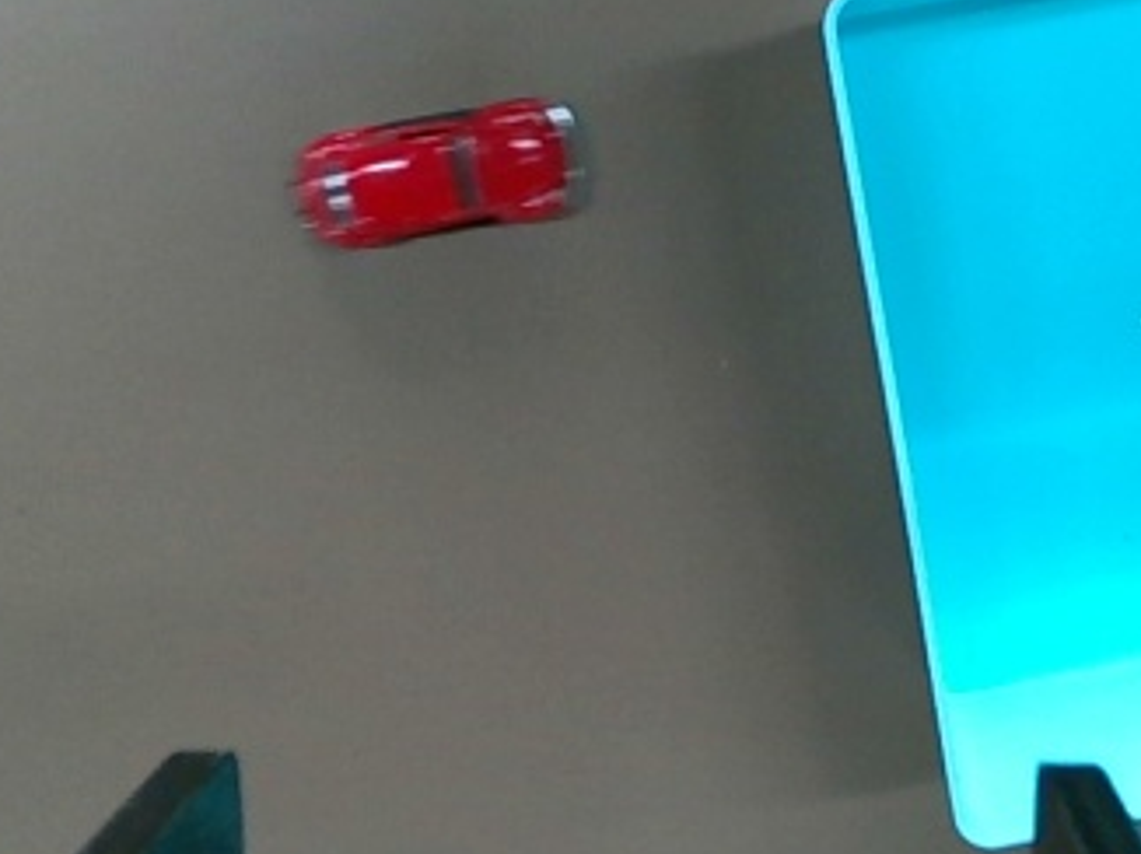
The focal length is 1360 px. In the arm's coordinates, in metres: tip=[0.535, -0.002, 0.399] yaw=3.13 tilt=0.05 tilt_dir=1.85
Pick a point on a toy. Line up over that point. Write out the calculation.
Toy: pixel (439, 173)
Going straight down, the gripper lands at: (689, 300)
Offset right in the image ≈ -0.085 m
Offset up in the image ≈ 0.054 m
Image right, in the arm's axes = (cos(yaw), sin(yaw)) = (cos(3.13), sin(3.13)) = (-1.000, 0.012)
Image up, in the arm's axes = (-sin(yaw), cos(yaw)) = (-0.012, -1.000)
Move = offset right × image right + offset up × image up = -0.085 × (-1.000, 0.012) + 0.054 × (-0.012, -1.000) = (0.084, -0.055) m
New position = tip + move = (0.535, -0.002) + (0.084, -0.055) = (0.619, -0.057) m
Distance to move = √(0.084² + (-0.055)²) = 0.100 m
Lined up already (within 0.02 m)? 0.100 ≥ 0.02, so no
